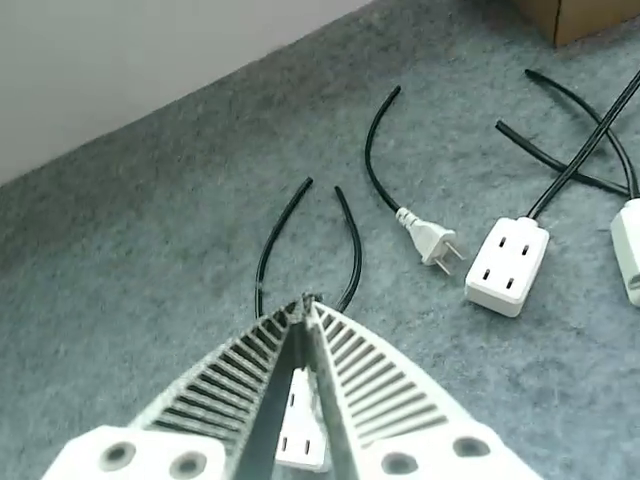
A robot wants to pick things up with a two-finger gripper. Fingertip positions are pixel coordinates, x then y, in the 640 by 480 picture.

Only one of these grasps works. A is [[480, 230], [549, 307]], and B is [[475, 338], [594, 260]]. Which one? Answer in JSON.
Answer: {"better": "A", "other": "slips"}

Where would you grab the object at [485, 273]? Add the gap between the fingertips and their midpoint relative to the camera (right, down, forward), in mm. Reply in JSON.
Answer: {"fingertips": [[449, 304], [565, 233]], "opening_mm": 74, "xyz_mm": [103, 16, 248]}

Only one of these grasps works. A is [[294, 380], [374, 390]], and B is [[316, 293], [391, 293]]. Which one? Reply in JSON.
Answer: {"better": "B", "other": "misses"}

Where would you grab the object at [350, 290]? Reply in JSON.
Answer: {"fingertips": [[332, 273], [385, 277]]}

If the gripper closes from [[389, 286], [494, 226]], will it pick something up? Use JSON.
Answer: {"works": false, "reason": "blocked"}

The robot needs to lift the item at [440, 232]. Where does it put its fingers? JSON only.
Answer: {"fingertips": [[369, 212], [407, 192]]}

